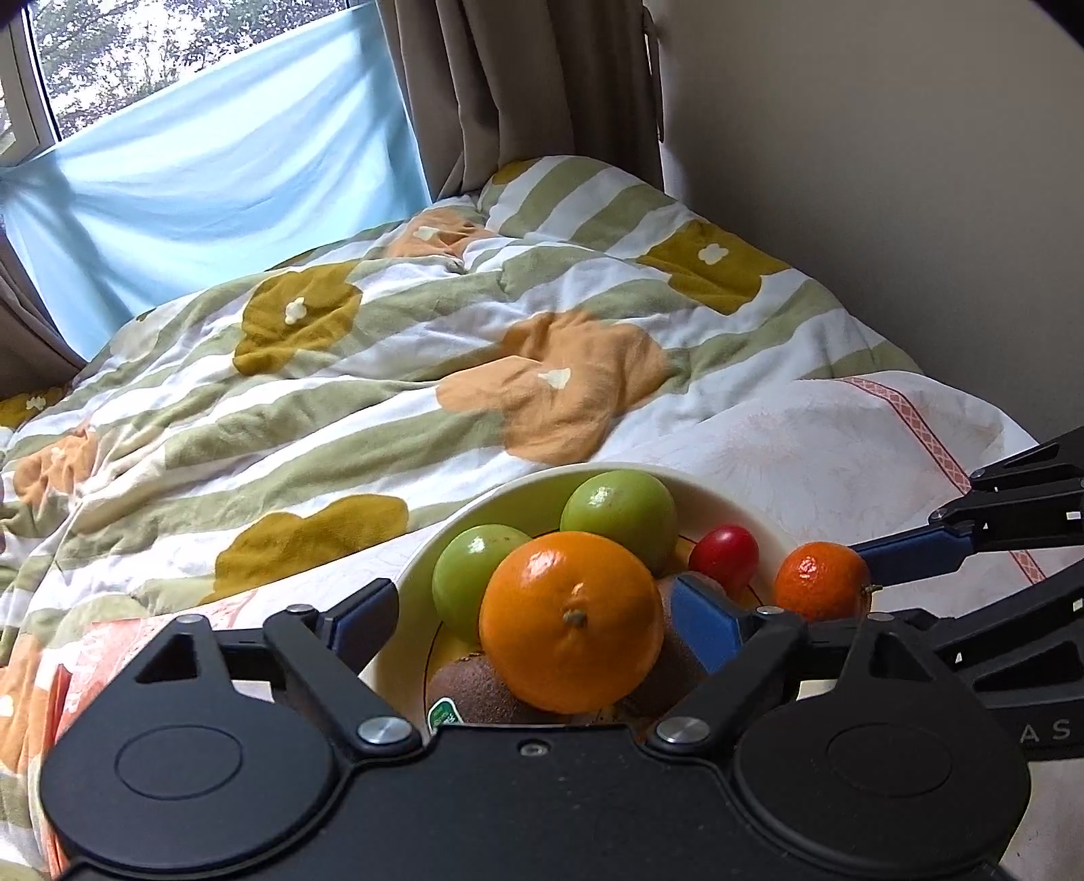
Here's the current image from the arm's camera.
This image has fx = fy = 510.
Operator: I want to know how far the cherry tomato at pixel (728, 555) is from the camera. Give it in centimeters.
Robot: ~20.6 centimeters
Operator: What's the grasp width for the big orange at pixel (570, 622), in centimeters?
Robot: ~5.9 centimeters
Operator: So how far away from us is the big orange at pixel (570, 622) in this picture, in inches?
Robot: ~5.7 inches
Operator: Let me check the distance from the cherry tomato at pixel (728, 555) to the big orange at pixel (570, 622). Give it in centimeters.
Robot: ~9.7 centimeters
